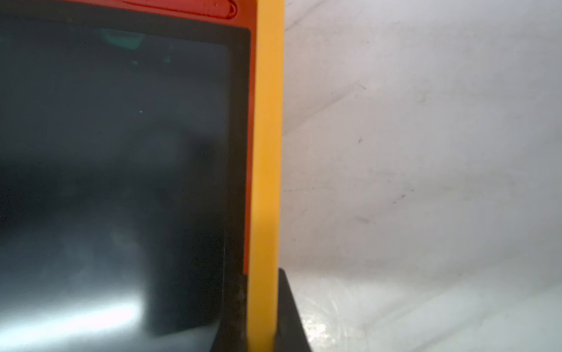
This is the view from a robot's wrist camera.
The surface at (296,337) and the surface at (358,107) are 10.8cm apart.
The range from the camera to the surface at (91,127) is 8.5cm.
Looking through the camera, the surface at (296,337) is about 7.0cm away.
